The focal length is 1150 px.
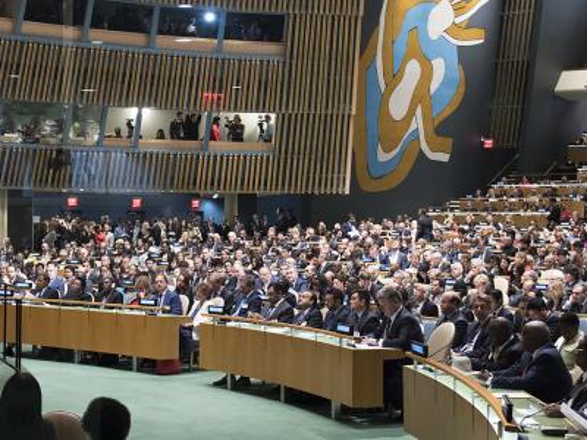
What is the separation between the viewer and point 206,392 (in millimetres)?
12308

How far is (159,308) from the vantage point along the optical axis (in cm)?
1391

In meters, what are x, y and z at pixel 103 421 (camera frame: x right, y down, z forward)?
(-0.47, 0.50, 2.87)

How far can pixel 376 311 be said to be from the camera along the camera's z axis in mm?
11144

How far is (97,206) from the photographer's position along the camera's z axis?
2635cm

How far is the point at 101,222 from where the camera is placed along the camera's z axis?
1040 inches

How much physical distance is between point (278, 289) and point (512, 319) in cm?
360

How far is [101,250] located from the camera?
23683mm

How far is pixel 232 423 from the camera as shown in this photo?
1039 cm

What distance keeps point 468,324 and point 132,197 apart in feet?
60.3

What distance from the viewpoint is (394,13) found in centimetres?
2852

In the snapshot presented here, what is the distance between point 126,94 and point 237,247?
4904mm

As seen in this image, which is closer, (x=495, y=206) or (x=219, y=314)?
(x=219, y=314)

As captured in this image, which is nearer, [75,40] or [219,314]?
[75,40]

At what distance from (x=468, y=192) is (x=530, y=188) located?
2123 mm

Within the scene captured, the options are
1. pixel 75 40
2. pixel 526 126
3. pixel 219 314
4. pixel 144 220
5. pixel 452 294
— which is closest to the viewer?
pixel 75 40

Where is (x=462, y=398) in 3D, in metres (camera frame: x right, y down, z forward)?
(1.08, 1.14, 7.32)

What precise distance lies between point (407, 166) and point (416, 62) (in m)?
2.71

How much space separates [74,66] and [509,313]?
7.75m

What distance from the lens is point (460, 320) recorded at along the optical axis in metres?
10.2

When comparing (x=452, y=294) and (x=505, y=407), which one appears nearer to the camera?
(x=505, y=407)

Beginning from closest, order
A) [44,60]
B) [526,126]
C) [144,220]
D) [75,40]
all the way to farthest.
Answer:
[75,40] < [44,60] < [144,220] < [526,126]

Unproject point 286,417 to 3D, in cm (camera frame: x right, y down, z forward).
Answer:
(-6, 185, 1077)
